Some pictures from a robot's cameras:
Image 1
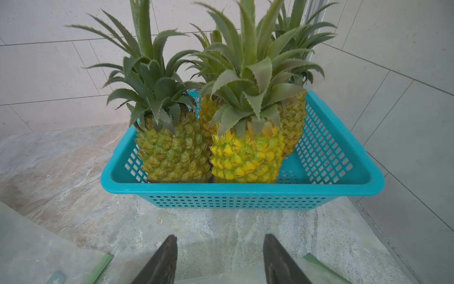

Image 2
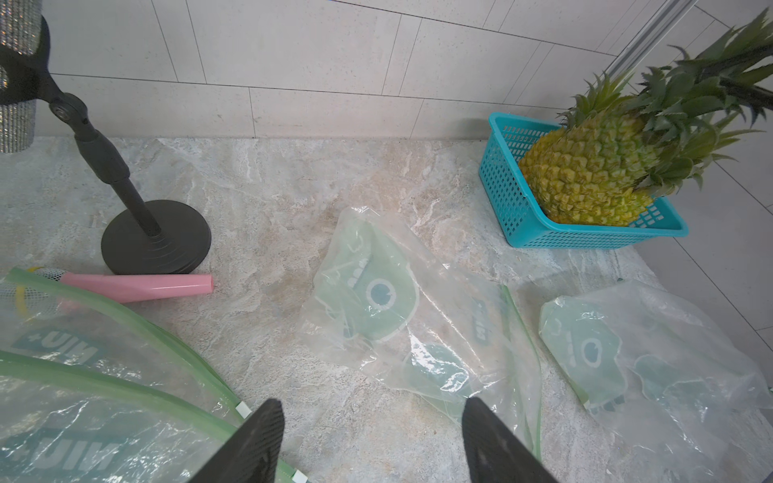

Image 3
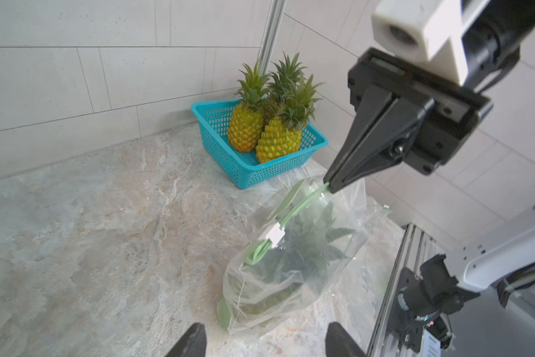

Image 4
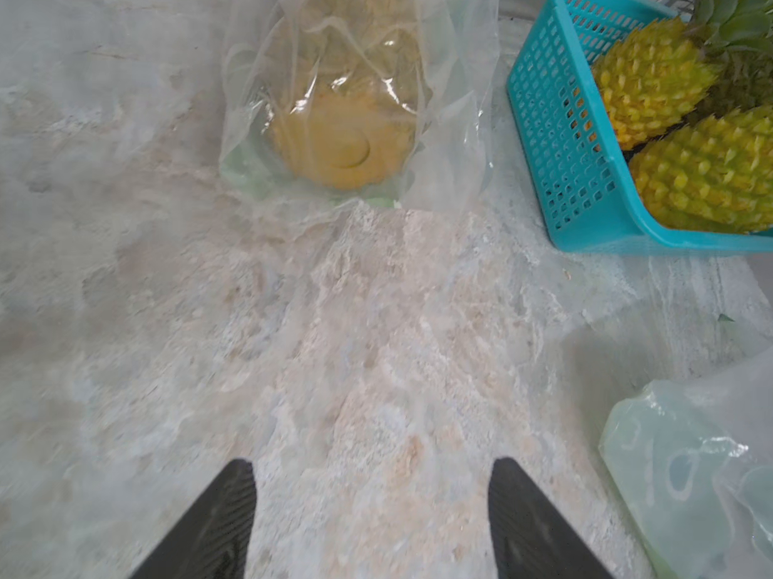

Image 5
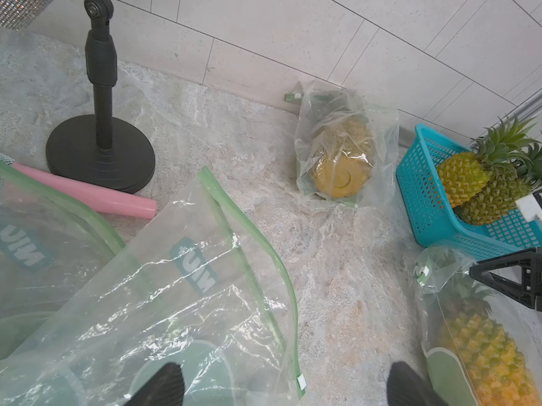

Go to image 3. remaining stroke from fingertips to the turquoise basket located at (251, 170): 40.3 centimeters
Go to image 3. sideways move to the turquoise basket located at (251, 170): left by 3.6 centimeters
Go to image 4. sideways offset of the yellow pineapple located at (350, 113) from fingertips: left by 1.3 centimeters
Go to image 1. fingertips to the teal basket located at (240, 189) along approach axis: 8.5 centimeters
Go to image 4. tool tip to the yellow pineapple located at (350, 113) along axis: 16.0 centimeters
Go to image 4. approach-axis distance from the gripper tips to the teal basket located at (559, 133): 30.3 centimeters
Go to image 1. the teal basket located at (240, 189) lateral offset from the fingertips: right by 2.3 centimeters
